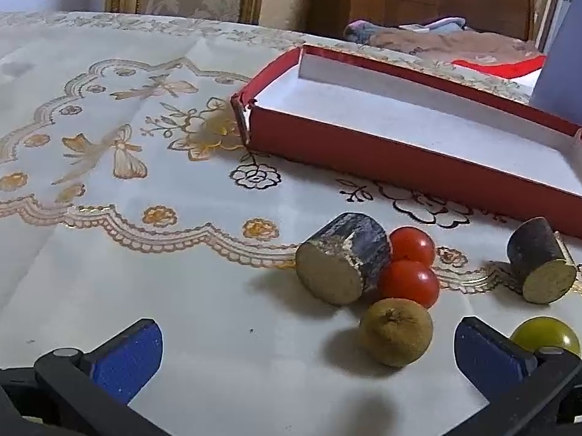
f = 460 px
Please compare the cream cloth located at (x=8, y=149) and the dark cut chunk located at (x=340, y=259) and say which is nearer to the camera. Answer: the dark cut chunk
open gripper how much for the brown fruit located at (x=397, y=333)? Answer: 2.8 cm
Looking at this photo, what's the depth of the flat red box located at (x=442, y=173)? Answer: 28.9 cm
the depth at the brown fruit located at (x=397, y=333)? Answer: 17.0 cm
